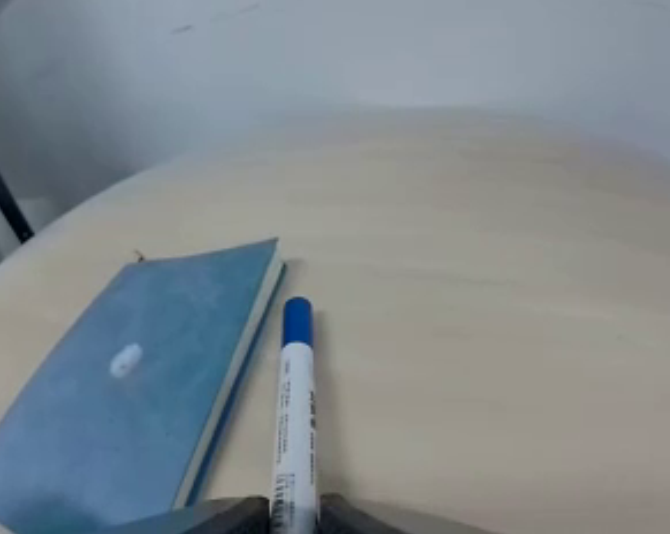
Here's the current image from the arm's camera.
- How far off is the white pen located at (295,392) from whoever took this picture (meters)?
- 0.135 meters from the camera.
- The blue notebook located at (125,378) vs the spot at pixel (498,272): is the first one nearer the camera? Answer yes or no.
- yes
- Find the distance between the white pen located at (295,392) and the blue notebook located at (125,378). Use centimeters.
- Looks like 10.4 centimeters.
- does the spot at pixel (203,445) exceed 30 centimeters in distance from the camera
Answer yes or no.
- no
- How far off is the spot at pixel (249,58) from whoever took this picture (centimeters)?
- It's roughly 71.5 centimeters from the lens.
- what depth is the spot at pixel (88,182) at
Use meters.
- Roughly 1.114 meters.
